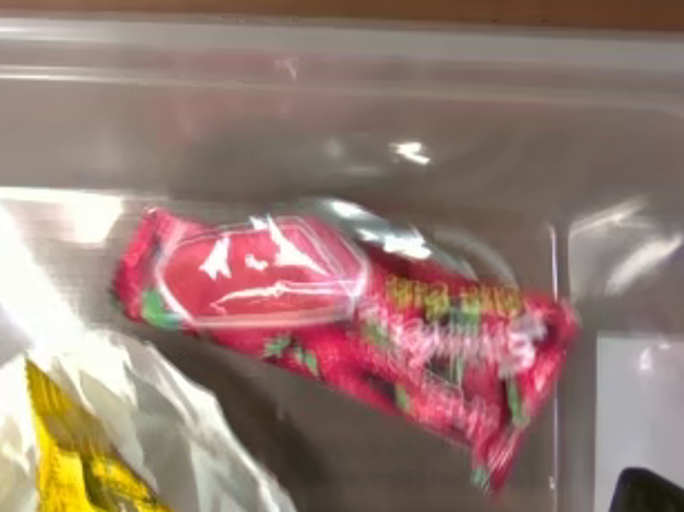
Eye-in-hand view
checking depth order, point [342, 386] or point [94, 101] nearer the camera? -> point [94, 101]
Between point [388, 45] and point [422, 475], which is nearer the lens? -> point [388, 45]
Is point [515, 448] further back in the scene than point [419, 74]? True or false? -> true
Estimate, in the real 3D scene, the distance from point [388, 45] to point [422, 475]. (Unit: millimeters) -> 133 mm
